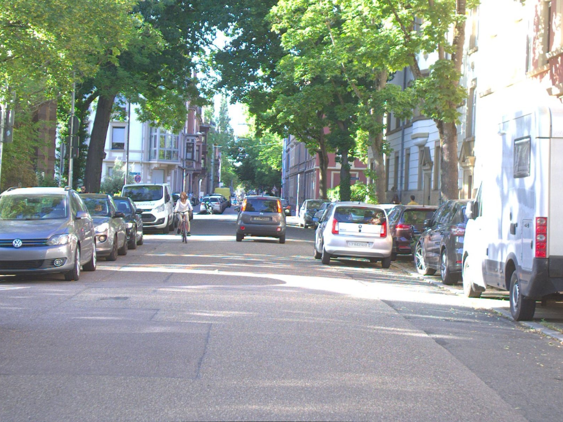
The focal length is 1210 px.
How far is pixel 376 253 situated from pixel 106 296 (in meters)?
12.0

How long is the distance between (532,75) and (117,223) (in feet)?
45.1

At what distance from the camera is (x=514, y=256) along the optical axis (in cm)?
1695

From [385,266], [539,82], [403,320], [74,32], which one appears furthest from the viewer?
[539,82]

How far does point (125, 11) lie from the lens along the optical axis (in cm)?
2451

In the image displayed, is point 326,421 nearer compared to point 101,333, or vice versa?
point 326,421

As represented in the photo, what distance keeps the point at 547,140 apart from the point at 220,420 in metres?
8.25

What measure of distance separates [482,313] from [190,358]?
24.9 feet

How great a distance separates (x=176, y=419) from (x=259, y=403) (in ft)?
2.81

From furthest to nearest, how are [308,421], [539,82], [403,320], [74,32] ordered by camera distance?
[539,82] → [74,32] → [403,320] → [308,421]

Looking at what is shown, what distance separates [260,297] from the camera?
17413 millimetres

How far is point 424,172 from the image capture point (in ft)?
179

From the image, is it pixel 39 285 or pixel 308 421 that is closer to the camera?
pixel 308 421

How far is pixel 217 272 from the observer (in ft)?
74.5

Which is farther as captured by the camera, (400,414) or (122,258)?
(122,258)

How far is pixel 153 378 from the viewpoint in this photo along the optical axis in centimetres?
961

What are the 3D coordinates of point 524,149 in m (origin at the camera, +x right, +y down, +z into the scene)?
(3.29, -0.82, 16.41)

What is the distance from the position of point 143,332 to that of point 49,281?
7.41 meters

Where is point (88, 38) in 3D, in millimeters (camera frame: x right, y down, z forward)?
(-3731, -3311, 23276)

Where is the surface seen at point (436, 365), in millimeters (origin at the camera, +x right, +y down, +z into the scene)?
(1464, 1450, 11415)

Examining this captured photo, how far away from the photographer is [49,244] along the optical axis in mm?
19303

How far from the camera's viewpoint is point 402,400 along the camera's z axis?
367 inches

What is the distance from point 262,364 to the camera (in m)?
10.6
